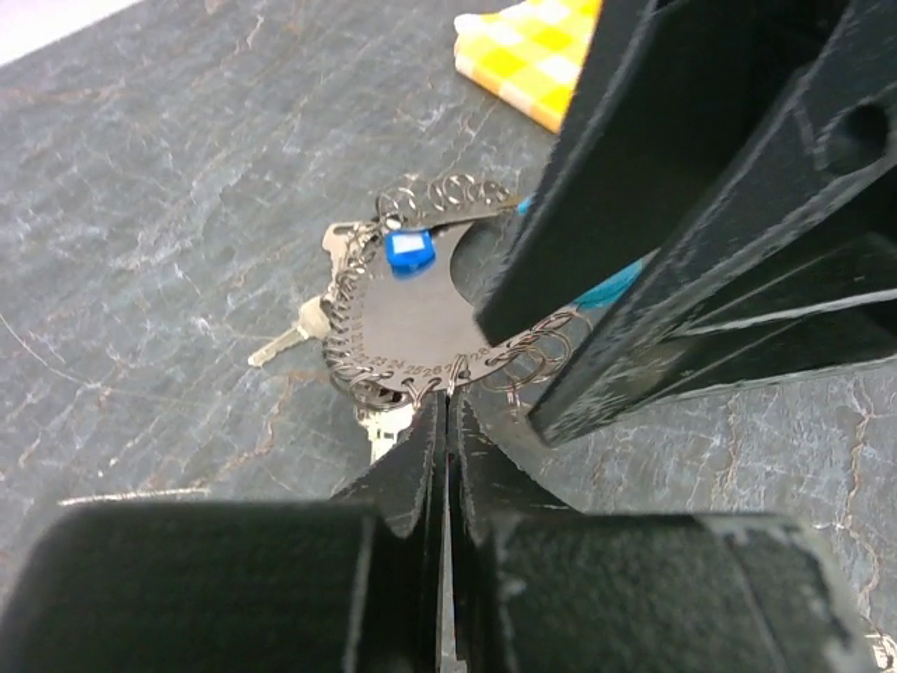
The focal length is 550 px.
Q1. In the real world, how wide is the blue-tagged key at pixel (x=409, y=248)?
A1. 0.9 inches

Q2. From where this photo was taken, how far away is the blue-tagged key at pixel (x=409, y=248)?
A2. 10.9 inches

